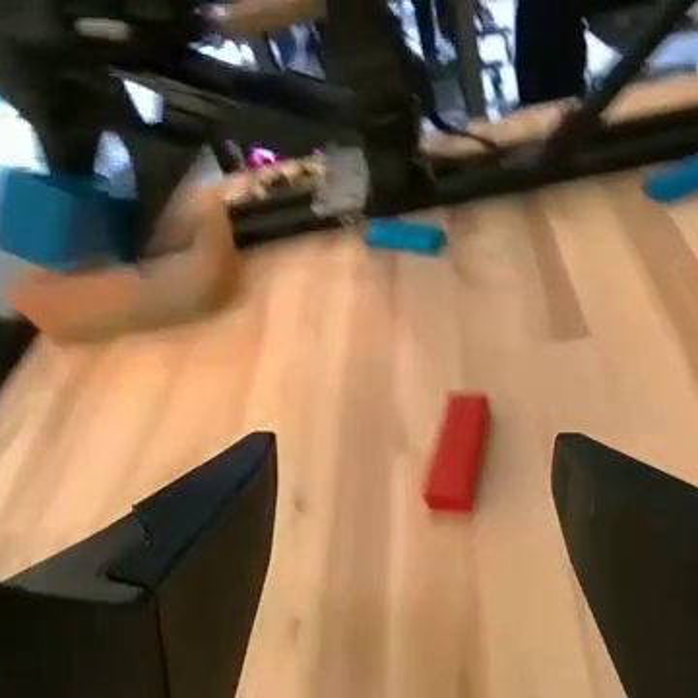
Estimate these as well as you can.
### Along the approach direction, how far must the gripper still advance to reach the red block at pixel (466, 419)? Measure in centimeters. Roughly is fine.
About 24 cm, forward only.

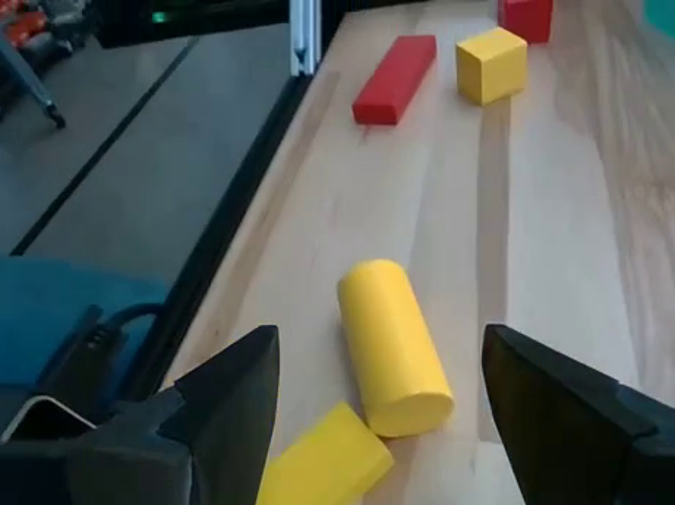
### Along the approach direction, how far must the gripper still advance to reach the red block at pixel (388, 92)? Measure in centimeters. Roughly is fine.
About 22 cm, forward only.

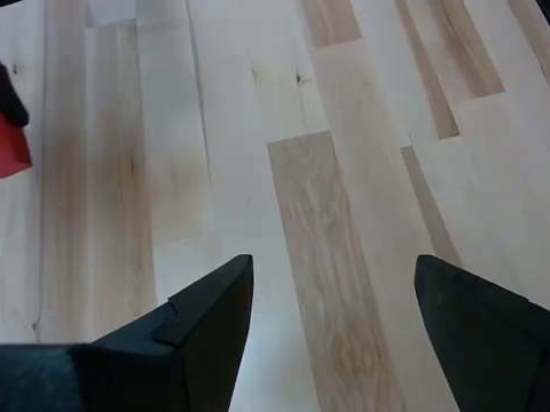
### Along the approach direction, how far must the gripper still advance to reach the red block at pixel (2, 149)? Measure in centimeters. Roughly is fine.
About 13 cm, forward only.

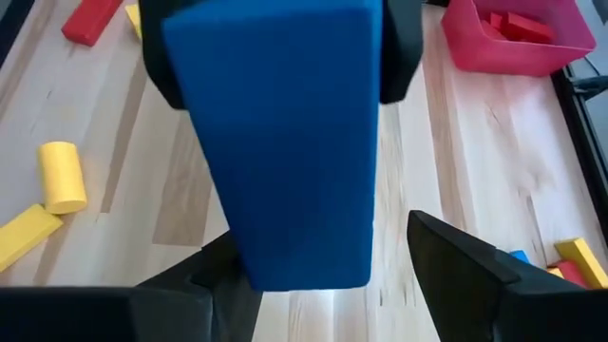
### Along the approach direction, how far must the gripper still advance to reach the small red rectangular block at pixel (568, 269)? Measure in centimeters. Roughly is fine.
About 20 cm, forward only.

